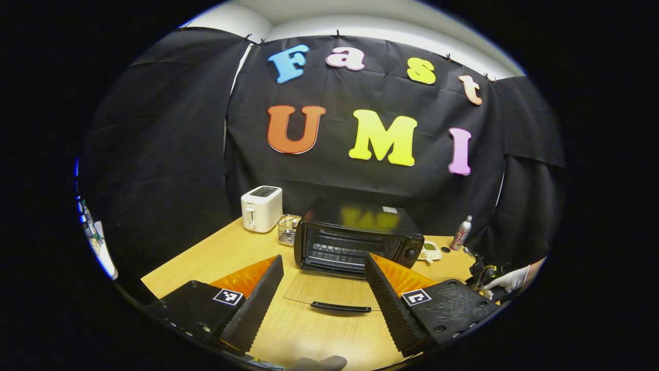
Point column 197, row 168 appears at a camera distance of 58.3 centimetres.
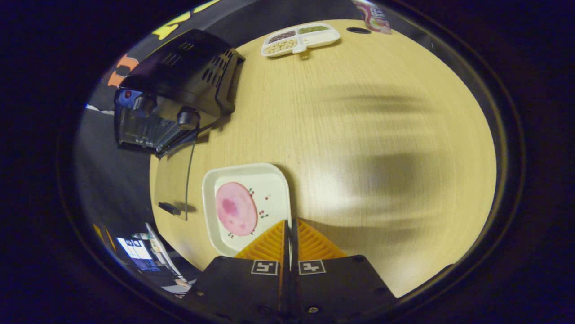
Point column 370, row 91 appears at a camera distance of 12.2 centimetres.
